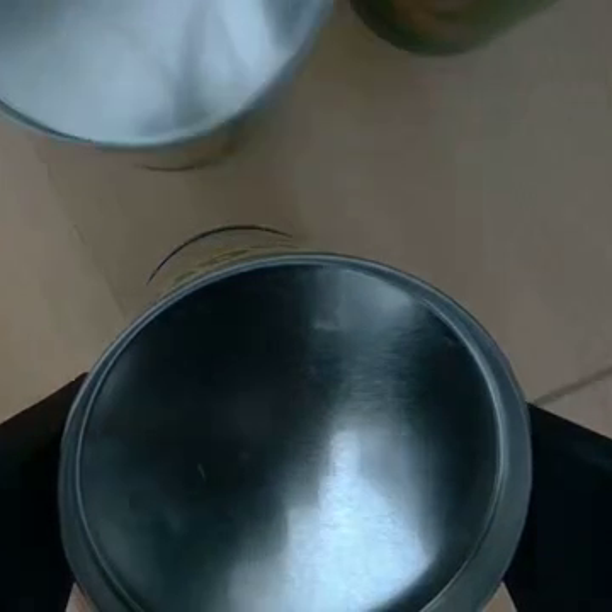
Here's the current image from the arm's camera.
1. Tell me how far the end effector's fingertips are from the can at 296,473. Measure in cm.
2.8 centimeters
